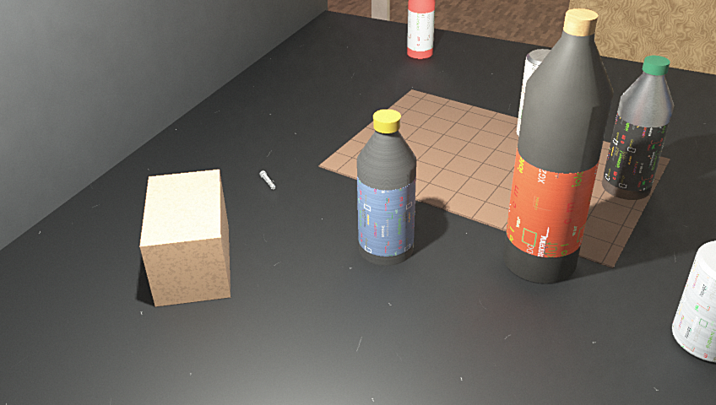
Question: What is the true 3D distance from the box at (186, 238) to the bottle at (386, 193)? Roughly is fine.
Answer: 23 centimeters or so.

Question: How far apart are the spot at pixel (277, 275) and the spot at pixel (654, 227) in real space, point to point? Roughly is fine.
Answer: About 49 centimeters, straight-line.

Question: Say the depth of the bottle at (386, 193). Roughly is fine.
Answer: It's roughly 81 centimeters from the lens.

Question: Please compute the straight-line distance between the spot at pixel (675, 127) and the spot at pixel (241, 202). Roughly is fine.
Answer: Best guess: 69 centimeters.

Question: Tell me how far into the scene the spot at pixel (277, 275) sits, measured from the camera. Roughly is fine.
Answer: Close to 86 centimeters.

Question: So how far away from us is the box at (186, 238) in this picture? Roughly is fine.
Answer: 78 centimeters, roughly.

